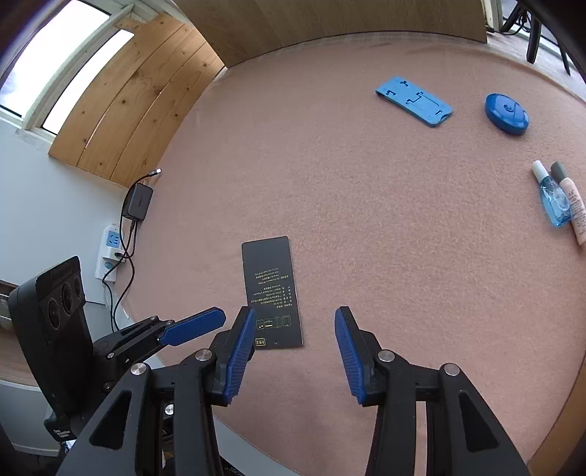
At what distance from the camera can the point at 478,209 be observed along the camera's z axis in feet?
0.404

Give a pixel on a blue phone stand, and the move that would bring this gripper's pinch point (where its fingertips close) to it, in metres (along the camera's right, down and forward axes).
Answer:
(414, 106), offset (0.112, -0.176, 0.028)

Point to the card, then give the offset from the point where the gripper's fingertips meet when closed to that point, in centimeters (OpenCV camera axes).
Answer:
(271, 293), offset (-2.0, -0.4, 6.0)

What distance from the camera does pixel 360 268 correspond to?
159mm

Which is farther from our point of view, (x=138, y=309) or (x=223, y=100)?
(x=223, y=100)

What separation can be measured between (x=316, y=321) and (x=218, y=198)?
18.3 centimetres

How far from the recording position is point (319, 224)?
183mm

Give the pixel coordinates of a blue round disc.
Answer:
[507, 114]

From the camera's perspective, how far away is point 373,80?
0.191 m

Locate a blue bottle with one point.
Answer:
(555, 201)

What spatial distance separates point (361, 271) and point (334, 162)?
0.331ft

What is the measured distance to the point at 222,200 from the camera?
0.250 m

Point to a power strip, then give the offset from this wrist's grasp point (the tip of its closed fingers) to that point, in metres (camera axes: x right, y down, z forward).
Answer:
(110,253), offset (-0.367, -0.039, 0.211)

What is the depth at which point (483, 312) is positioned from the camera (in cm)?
10.9

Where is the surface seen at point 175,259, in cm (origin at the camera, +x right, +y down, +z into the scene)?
(-15.7, 0.6, 27.2)

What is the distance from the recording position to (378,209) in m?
0.162

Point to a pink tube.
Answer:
(575,205)

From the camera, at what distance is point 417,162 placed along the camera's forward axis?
15.3 centimetres

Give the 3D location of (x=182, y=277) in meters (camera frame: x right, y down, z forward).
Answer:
(-0.140, 0.028, 0.257)

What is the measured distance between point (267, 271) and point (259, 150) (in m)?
0.145

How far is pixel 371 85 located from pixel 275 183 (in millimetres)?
161

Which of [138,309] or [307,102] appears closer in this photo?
[307,102]
